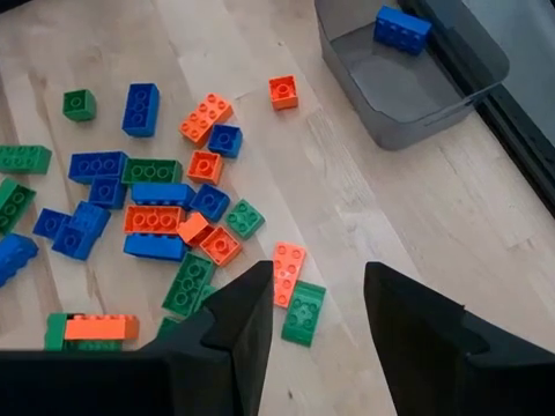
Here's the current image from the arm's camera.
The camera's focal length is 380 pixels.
- Which side edge of the frame is the blue block located at (x=10, y=254) farthest from: left or right?
- Right
- After the wrist spins the camera half a turn around its viewing axis, where would the blue block located at (x=10, y=254) be relative to the orange brick located at (x=221, y=246): left or right?
- Right
- If the wrist camera were remounted upside down, on which side of the gripper would the orange brick located at (x=221, y=246) show up in its photos, right or left?
- Right
